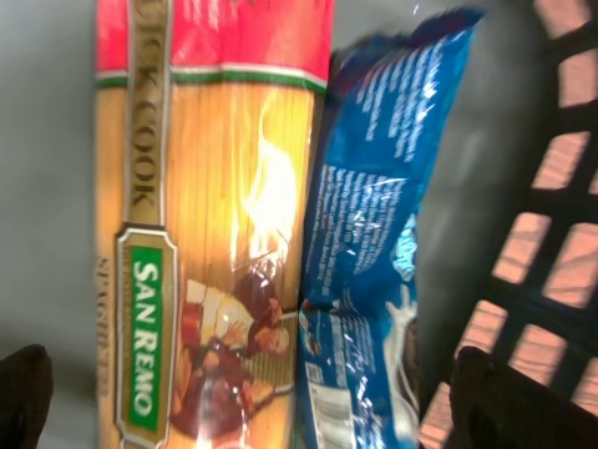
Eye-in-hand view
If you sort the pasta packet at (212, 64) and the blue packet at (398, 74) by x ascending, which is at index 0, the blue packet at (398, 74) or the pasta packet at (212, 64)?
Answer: the pasta packet
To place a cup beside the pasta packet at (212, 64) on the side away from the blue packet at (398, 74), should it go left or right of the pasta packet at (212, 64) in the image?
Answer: left
